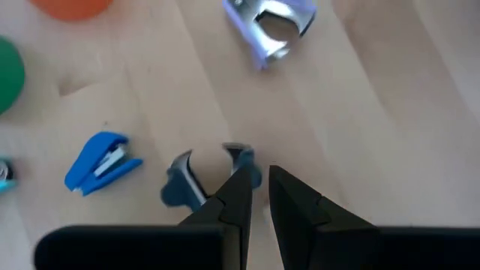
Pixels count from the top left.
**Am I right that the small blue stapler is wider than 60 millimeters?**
no

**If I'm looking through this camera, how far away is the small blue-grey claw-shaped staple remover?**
149 millimeters

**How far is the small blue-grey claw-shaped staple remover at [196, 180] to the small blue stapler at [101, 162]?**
56 millimeters

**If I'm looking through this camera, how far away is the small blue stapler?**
140 millimeters

